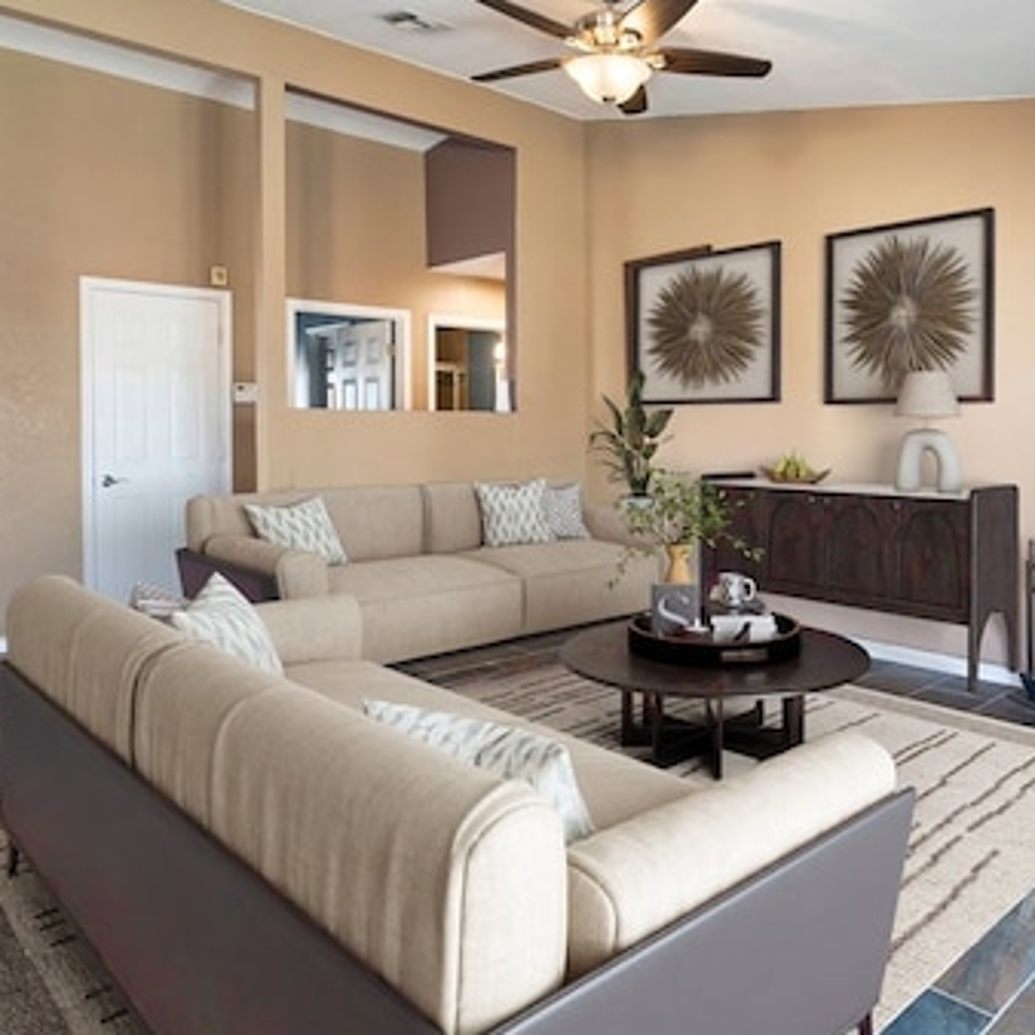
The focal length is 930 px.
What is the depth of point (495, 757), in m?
1.518
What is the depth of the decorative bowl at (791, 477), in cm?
513.7
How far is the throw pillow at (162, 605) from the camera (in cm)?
251.0
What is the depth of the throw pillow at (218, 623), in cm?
230.5
